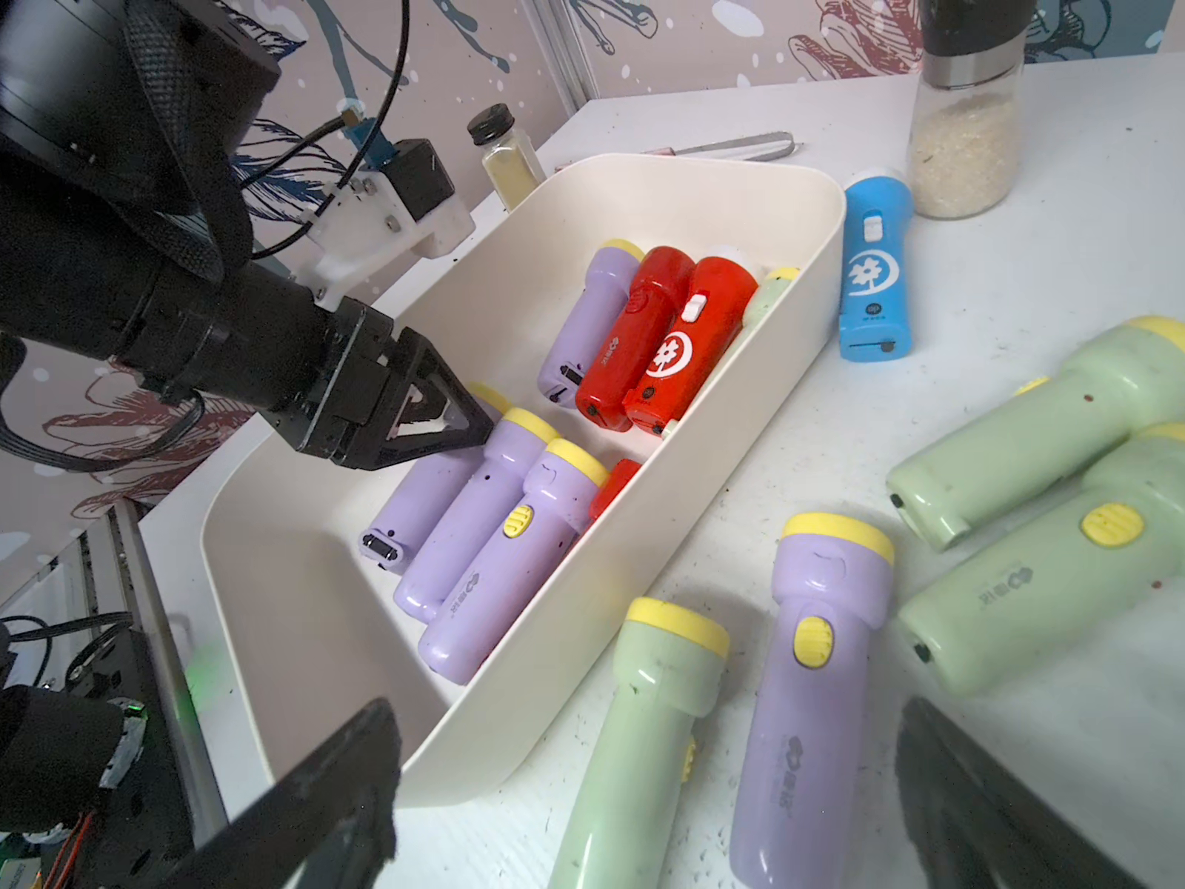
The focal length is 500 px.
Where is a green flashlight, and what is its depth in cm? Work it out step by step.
Position in the image: (650, 731)
Edges: (597, 742), (689, 768)
Size in pixels = √((689 - 597)² + (768 - 742)²) = 96 px
Actual size ≈ 3.6 cm
Depth = focal length × actual size / size in pixels = 500 × 3.6 / 96 = 18.8 cm
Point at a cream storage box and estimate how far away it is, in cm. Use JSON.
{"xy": [749, 347], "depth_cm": 22.3}
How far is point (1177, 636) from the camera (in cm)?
17.8
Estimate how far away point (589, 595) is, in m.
0.21
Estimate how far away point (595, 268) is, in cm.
36.2
